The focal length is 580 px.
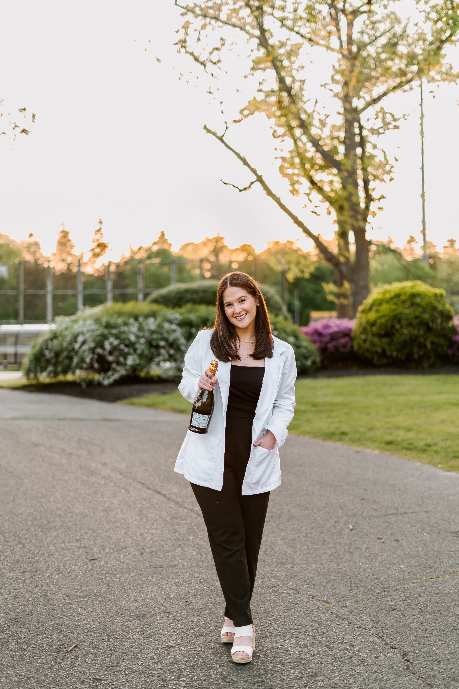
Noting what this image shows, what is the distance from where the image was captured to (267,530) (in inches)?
185

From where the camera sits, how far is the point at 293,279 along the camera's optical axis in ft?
62.0

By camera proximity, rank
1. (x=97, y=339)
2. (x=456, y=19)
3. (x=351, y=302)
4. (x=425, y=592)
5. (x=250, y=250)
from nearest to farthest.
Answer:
1. (x=425, y=592)
2. (x=456, y=19)
3. (x=97, y=339)
4. (x=351, y=302)
5. (x=250, y=250)

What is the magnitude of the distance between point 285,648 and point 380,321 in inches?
496

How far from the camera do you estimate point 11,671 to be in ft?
9.07

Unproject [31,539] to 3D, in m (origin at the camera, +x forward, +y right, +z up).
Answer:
(4.54, -1.54, -1.51)

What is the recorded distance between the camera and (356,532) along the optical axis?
4633mm

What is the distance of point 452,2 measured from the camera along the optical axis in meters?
7.30

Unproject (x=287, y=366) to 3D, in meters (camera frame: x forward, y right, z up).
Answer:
(3.17, 0.31, -0.12)

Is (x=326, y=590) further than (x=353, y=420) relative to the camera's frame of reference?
No

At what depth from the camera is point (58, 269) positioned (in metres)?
56.5

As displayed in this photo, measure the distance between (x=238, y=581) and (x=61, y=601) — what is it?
4.04 ft

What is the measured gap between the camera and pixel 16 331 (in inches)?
1307

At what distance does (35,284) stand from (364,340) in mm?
50463

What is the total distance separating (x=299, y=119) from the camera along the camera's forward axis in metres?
11.4

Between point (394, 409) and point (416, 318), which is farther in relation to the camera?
point (416, 318)

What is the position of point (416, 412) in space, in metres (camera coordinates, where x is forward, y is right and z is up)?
(9.52, 3.05, -1.11)

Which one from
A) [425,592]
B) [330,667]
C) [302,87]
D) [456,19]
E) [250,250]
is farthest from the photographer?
[250,250]

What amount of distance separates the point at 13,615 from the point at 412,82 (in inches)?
484

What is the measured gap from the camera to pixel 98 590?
3639 mm

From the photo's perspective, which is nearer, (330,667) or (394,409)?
(330,667)

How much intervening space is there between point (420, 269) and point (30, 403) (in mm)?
15486

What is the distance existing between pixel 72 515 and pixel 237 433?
8.93ft
